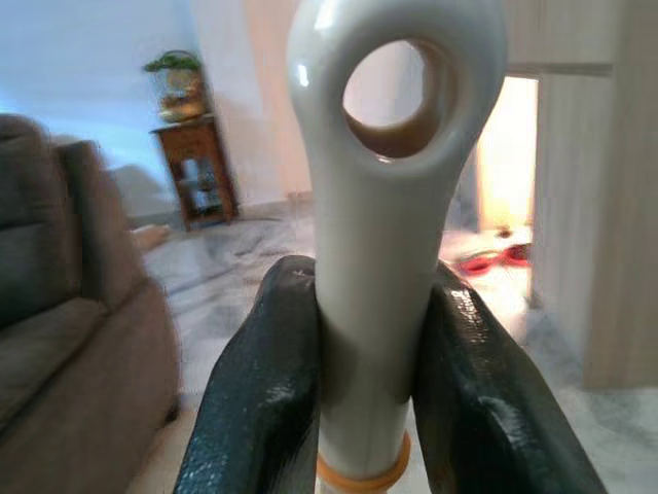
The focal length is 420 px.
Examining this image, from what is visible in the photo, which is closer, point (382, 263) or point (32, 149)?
point (382, 263)

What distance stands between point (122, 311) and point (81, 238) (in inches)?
7.16

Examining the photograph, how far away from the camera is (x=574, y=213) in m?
0.997

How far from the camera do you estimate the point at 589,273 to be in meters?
0.946

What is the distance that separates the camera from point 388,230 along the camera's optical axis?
6.1 centimetres

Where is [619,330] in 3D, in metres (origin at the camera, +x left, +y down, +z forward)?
(-0.670, 0.202, 0.967)

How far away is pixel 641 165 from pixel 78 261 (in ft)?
3.793

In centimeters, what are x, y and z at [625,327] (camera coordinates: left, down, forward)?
(-68.0, 19.4, 96.2)

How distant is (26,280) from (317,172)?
94.1 cm

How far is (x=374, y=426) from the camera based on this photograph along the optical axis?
84mm

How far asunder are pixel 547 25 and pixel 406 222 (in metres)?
1.217

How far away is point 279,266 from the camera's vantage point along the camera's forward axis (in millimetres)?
96

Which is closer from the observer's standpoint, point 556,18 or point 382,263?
point 382,263

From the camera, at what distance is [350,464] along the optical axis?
9.0 centimetres

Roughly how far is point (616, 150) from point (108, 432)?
1.160m

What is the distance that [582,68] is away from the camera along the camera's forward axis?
894 mm

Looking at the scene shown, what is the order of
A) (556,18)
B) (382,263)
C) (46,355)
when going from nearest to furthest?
(382,263)
(46,355)
(556,18)

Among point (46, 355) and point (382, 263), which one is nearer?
point (382, 263)

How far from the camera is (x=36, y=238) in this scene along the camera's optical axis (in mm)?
800

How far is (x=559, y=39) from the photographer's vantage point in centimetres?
97.1

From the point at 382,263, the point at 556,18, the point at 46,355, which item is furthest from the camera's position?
the point at 556,18

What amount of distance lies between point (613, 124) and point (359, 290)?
0.954 metres

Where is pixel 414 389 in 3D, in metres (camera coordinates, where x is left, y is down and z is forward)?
(-0.017, 0.030, 0.085)
